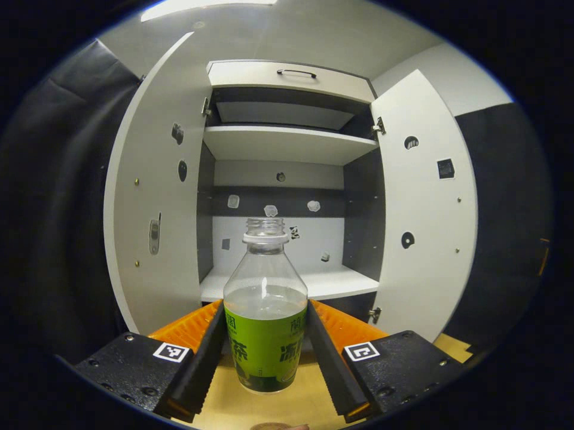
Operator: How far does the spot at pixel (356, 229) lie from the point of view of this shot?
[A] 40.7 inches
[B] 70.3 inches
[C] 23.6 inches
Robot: [C]
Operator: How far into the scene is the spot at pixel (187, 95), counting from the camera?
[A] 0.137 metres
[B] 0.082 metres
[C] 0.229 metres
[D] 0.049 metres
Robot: [C]
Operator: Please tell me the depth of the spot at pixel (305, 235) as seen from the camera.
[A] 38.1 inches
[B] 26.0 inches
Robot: [B]
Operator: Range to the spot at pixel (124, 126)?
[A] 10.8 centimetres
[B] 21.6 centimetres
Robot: [A]
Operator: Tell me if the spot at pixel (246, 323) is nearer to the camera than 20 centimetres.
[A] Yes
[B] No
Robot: [A]
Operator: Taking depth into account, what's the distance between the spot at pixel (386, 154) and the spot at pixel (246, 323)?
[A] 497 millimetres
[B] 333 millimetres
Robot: [A]
